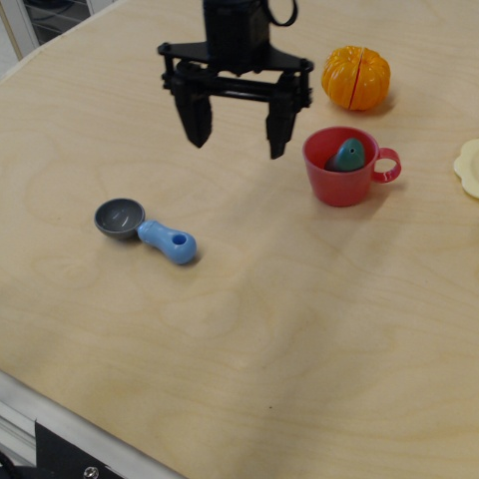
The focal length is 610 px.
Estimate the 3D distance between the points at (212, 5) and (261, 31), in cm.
4.1
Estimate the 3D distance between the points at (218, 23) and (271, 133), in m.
0.076
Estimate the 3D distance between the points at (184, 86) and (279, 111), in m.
0.065
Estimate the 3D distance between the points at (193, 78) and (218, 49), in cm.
3.6
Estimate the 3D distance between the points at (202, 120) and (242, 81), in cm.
4.4
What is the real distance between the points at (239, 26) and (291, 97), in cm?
5.3
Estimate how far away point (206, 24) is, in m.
0.366
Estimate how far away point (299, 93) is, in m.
0.391
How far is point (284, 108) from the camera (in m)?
0.386
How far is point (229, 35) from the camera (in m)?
0.366
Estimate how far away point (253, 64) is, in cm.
38.0
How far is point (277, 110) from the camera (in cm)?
38.9
